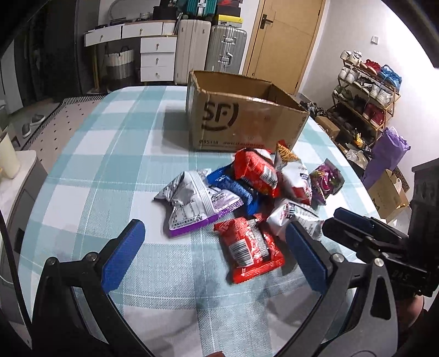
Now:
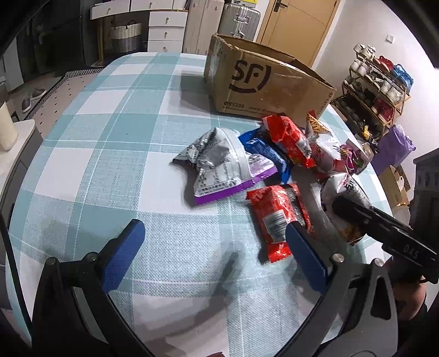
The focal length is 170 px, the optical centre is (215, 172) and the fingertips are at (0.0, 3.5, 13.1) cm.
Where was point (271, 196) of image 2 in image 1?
[234, 228]
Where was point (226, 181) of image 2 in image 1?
[193, 217]
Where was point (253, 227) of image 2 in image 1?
[222, 253]
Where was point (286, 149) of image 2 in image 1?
[251, 182]
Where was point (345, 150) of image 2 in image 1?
[320, 172]
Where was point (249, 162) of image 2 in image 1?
[212, 200]
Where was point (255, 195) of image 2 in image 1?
[221, 227]
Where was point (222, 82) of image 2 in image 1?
[195, 122]
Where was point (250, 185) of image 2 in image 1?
[217, 218]
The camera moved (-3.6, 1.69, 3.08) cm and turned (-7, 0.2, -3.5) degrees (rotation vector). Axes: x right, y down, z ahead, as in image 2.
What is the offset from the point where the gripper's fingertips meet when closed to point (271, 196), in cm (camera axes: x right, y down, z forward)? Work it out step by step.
In image 1: (234, 228)
Lens distortion: small
With the camera's turn undone = (234, 228) rotated by (7, -0.2, 3.5) degrees = (230, 207)
Shift in x = 230 − 271 = -41 px
Pixels from centre = 230 − 215 = 15 px
Depth = (focal length × move right − pixels from centre × move ahead) / shift = (170 × (-3.6) − 15 × 3.08) / (-41) = (-612 − 46.2) / (-41) = -658.2 / (-41) = 16.1 cm
Right of the camera ≈ 5.5 cm
Down from the camera ≈ 2.3 cm
From the fingertips = (right, down, depth) − fingertips = (5.5, 2.3, 16.1) − (0.0, 3.5, 13.1) = (5.5, -1.2, 3.0) cm
Between the fingers? no
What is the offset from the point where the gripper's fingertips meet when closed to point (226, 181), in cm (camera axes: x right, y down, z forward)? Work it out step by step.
In image 1: (193, 217)
Lens distortion: small
With the camera's turn undone = (193, 217) rotated by (7, -0.2, 3.5) degrees = (191, 194)
Shift in x = 191 − 226 = -35 px
Pixels from centre = 191 − 215 = -24 px
Depth = (focal length × move right − pixels from centre × move ahead) / shift = (170 × (-3.6) − (-24) × 3.08) / (-35) = (-612 − (-73.92)) / (-35) = -538.08 / (-35) = 15.4 cm
Right of the camera = (x − centre x) × depth / focal length = (226 − 215) × 15.4 / 170 = 1.0 cm
Down from the camera = (y − centre y) × depth / focal length = (181 − 172) × 15.4 / 170 = 0.8 cm
From the fingertips = (right, down, depth) − fingertips = (1.0, 0.8, 15.4) − (0.0, 3.5, 13.1) = (1.0, -2.7, 2.3) cm
Between the fingers? no
